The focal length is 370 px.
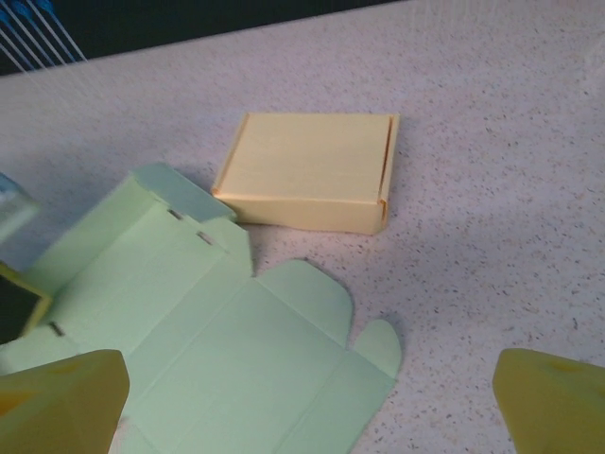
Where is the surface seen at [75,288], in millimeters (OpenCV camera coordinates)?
(-219, 56, 350)

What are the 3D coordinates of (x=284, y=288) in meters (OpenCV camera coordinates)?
(-0.017, 0.048, 0.311)

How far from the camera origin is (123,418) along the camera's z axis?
0.915ft

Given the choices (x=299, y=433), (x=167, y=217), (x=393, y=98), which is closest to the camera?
(x=299, y=433)

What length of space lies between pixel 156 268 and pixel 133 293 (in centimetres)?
3.0

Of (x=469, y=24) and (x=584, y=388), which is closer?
(x=584, y=388)

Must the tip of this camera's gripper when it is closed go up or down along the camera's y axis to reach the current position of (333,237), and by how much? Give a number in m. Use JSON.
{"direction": "up", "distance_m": 0.028}

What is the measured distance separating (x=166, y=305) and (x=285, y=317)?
4.27 inches

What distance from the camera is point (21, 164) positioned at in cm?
46.8

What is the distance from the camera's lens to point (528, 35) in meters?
0.42

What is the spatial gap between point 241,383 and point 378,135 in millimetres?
232

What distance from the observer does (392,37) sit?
0.46 metres

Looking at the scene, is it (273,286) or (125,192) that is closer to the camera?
(273,286)

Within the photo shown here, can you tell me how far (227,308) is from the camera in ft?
1.02

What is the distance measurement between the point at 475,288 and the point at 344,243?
110mm

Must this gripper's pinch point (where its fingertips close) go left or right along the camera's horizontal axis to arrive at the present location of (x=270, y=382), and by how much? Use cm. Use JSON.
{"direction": "left", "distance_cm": 2.6}

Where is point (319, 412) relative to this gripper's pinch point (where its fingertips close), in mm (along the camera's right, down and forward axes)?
(10, 92, 164)

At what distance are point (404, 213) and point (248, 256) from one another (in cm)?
14.1

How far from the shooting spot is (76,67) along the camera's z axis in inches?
22.45

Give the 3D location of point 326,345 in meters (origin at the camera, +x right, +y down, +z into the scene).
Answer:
(0.017, 0.087, 0.280)

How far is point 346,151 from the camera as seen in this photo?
0.32m

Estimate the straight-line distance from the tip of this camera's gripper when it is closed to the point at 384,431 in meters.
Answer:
0.19

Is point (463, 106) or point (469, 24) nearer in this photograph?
point (463, 106)

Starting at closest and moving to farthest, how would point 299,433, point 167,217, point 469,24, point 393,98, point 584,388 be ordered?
1. point 584,388
2. point 299,433
3. point 167,217
4. point 393,98
5. point 469,24

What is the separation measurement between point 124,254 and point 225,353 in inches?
5.96

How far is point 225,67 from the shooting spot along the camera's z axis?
1.621ft

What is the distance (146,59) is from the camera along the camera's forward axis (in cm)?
54.4
